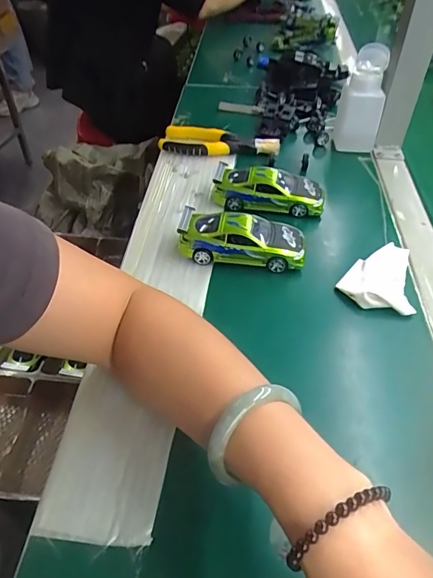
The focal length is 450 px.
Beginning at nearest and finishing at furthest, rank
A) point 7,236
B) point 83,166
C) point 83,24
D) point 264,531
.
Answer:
point 7,236
point 264,531
point 83,166
point 83,24

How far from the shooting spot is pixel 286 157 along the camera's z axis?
2.073 feet

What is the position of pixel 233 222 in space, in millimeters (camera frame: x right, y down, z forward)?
(18, -68, 455)

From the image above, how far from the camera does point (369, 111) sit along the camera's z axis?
63.5 cm

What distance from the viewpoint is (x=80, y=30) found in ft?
3.627

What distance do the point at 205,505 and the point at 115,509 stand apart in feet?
0.195

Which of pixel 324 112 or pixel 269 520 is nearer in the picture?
pixel 269 520

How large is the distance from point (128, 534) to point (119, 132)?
3.659ft

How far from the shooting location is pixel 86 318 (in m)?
0.311

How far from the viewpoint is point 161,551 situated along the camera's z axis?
0.925 ft

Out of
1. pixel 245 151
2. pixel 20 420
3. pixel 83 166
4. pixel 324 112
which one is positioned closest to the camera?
pixel 20 420

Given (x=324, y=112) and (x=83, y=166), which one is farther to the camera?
(x=83, y=166)

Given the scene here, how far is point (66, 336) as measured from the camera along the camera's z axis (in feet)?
0.999

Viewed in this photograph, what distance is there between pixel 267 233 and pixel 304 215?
0.238ft

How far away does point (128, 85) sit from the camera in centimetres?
119.5

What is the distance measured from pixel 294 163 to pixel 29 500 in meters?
0.530

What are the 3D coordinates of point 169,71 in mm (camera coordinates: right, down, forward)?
(-130, -603, 1235)

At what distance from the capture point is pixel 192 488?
30.2cm

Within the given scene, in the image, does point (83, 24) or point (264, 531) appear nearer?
point (264, 531)

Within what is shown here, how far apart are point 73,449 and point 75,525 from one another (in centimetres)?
5.2

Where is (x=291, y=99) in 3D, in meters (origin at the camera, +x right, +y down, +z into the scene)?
(0.125, -0.316, 0.744)

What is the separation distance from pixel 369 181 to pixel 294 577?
479 millimetres

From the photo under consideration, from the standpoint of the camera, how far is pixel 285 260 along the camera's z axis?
17.57 inches
